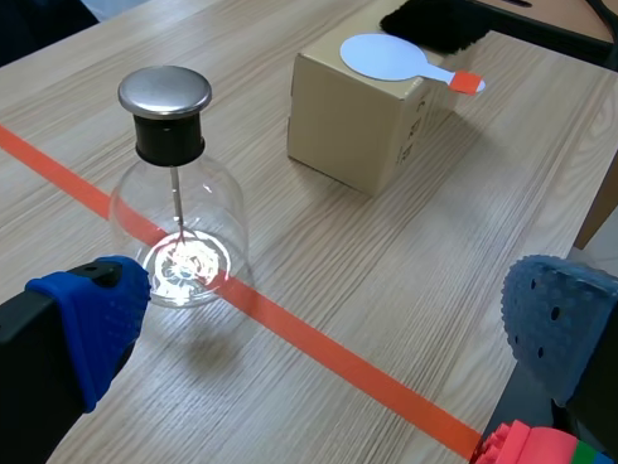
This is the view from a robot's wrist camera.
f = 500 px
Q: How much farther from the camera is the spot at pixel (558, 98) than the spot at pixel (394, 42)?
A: 6.6 inches farther.
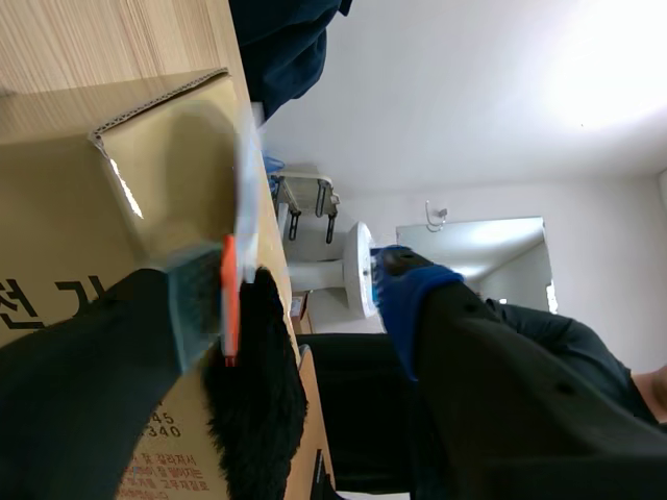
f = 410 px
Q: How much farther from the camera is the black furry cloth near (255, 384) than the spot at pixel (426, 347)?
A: 3.3 inches farther.
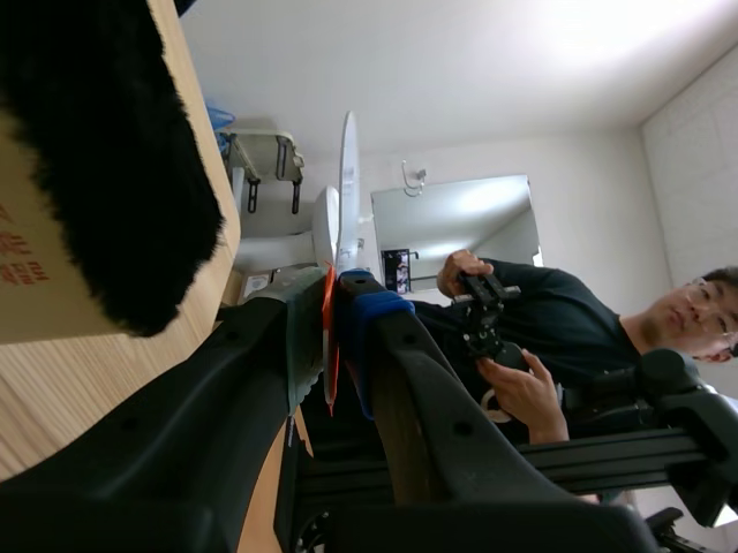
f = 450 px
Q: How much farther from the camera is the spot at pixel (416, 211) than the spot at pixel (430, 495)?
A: 111.1 inches farther.
